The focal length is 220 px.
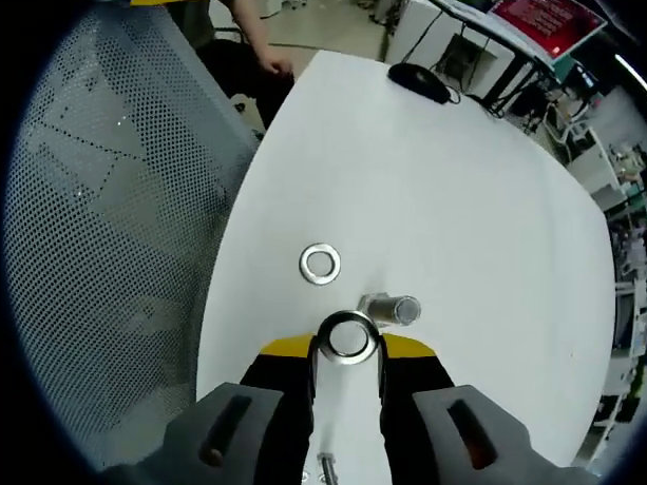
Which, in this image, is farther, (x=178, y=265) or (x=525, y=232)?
(x=525, y=232)

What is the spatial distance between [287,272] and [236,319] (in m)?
0.06

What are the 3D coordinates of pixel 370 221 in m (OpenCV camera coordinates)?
(0.046, -0.020, 0.214)

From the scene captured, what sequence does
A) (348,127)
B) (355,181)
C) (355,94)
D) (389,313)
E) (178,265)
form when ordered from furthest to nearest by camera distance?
(355,94)
(348,127)
(355,181)
(178,265)
(389,313)

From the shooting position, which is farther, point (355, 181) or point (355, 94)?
point (355, 94)

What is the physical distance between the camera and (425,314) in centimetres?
19.3

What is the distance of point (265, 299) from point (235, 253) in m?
0.05

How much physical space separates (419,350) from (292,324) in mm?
121

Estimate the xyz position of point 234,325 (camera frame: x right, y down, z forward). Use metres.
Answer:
(-0.079, 0.073, 0.177)

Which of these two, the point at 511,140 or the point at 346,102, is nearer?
the point at 346,102

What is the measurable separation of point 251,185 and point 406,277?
0.18 m

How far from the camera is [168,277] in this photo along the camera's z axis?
17.1 centimetres

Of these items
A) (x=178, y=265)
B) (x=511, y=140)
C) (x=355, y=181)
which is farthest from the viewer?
(x=511, y=140)

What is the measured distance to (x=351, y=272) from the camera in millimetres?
199

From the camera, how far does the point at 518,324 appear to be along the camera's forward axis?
0.20m

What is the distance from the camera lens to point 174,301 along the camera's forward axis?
179 mm

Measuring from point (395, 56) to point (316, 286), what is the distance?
220.8cm

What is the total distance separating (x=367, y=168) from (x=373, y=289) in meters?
0.13

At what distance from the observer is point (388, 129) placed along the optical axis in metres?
0.25

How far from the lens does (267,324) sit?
180 mm

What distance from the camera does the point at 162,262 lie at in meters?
0.16

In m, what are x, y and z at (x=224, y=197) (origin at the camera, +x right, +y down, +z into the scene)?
(-0.107, -0.047, 0.220)

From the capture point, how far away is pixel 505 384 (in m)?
0.17
